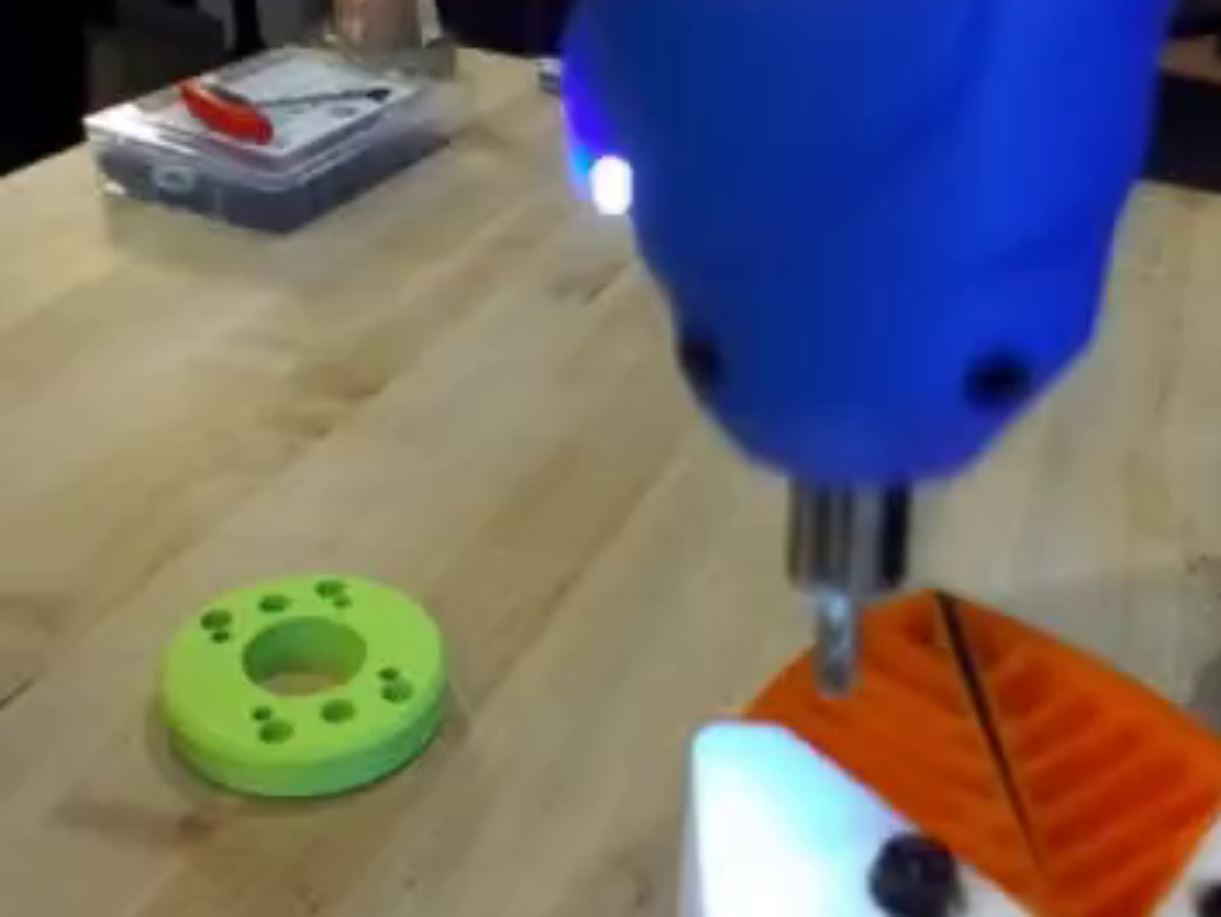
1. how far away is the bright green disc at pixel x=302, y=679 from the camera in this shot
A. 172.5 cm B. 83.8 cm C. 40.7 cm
C. 40.7 cm
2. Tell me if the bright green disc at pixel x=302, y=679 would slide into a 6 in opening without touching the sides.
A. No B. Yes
B. Yes
